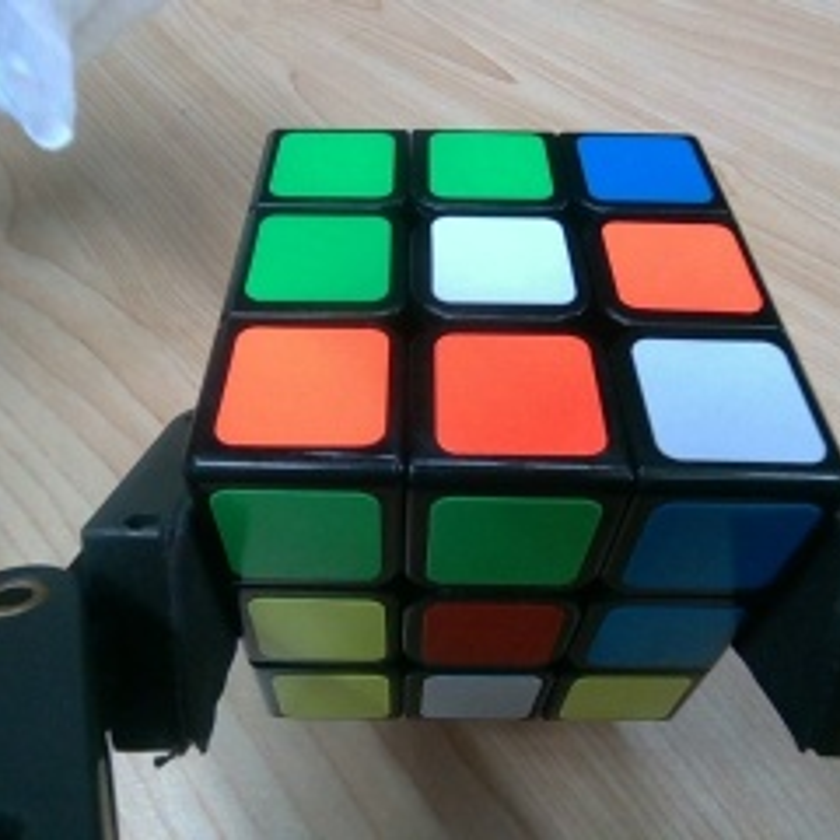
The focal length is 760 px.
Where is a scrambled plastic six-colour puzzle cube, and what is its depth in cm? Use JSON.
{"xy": [505, 421], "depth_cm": 7.0}
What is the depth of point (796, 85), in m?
0.238
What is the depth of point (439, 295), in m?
0.079
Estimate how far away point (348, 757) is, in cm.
12.5
